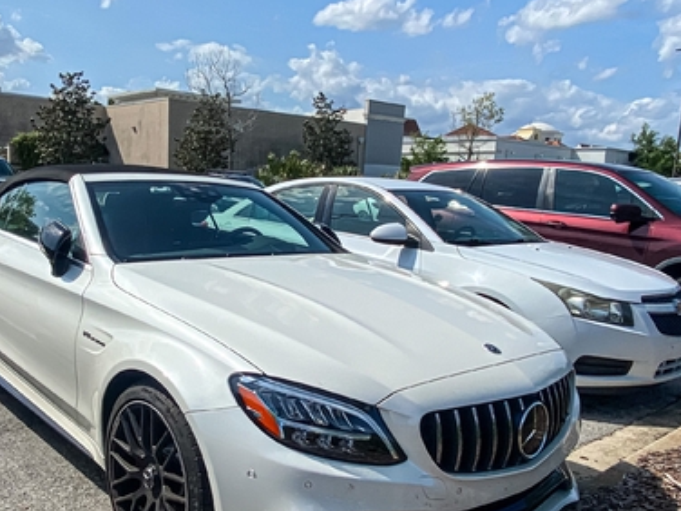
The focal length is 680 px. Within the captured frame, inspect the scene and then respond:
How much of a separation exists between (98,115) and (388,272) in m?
35.5

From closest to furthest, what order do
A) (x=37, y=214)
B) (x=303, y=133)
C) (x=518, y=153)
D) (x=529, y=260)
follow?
(x=37, y=214)
(x=529, y=260)
(x=303, y=133)
(x=518, y=153)

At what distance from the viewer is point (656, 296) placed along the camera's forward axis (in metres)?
5.03

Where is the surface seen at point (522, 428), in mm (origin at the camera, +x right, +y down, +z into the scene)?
(656, 634, 2568)

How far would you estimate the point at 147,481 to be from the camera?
2.49 m

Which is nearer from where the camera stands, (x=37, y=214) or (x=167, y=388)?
(x=167, y=388)

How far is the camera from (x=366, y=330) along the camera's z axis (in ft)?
8.71

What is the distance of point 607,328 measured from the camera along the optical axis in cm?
478

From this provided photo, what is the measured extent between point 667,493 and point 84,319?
9.03ft

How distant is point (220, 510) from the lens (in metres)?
2.22

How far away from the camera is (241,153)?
118 feet

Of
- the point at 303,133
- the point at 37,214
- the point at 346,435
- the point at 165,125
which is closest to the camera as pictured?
the point at 346,435

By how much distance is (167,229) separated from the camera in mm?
3524

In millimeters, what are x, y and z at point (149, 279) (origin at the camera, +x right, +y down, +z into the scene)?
(-835, 105, 2885)

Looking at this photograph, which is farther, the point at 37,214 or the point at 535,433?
the point at 37,214

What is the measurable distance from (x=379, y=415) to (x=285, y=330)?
1.60 ft

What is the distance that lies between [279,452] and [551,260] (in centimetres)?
373

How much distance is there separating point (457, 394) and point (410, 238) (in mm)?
3196

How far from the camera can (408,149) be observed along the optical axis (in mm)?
63784

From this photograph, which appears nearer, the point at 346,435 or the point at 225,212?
the point at 346,435

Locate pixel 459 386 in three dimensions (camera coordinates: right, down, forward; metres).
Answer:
(0.41, 0.46, 2.45)

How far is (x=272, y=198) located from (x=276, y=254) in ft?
2.42

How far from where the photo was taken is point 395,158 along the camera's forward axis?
4773 centimetres
